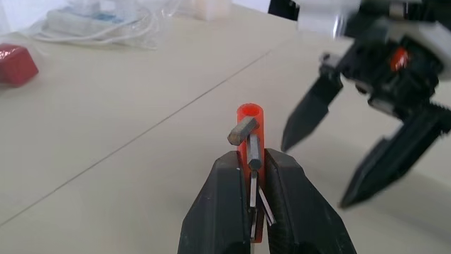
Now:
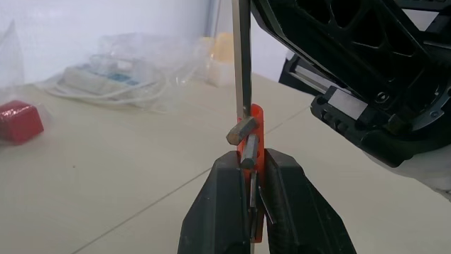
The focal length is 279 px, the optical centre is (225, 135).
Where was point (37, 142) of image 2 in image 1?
[33, 84]
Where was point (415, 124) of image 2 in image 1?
moved
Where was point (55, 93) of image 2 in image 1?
[42, 38]
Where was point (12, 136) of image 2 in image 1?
[8, 80]
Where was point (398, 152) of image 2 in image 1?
moved
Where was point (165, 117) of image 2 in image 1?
[155, 52]
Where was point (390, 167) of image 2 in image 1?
moved
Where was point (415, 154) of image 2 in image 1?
moved
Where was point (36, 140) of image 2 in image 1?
[32, 82]
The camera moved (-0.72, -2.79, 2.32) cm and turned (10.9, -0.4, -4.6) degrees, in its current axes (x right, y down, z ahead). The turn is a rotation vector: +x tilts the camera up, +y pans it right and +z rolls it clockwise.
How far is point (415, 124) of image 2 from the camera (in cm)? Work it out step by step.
Same point in image 1: it moved, so can't triangulate
Estimated depth ≈ 9.2 cm
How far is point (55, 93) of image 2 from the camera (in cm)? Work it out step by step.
Same point in image 1: (42, 38)
Lens distortion: too large to triangulate
Estimated depth ≈ 50.1 cm
